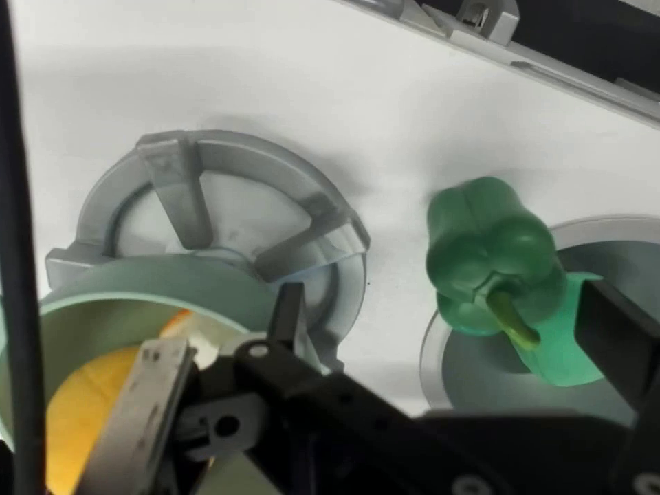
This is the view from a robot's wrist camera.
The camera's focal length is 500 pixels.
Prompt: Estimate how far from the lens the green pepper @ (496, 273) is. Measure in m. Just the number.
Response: 0.166

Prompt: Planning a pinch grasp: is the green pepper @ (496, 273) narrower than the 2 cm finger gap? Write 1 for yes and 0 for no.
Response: 0

